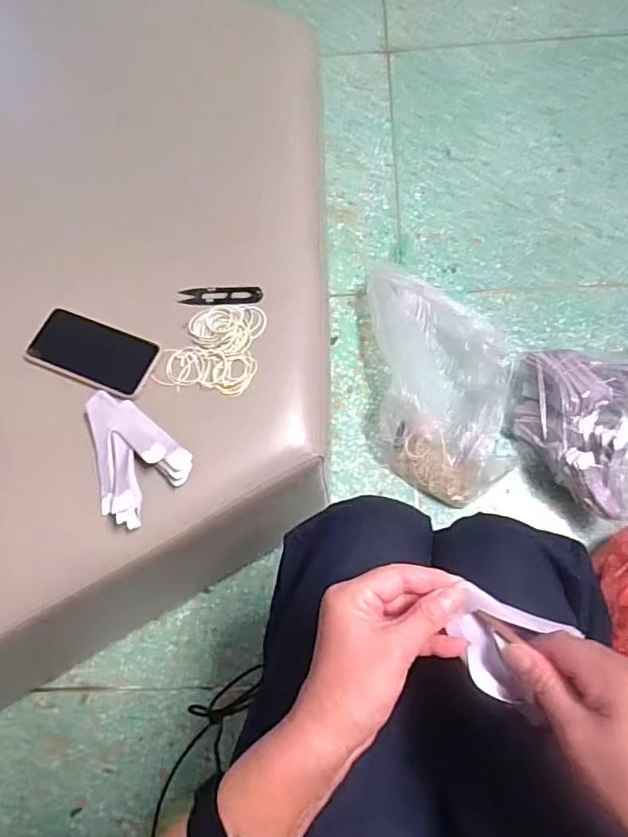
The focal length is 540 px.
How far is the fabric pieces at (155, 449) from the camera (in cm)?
58.8
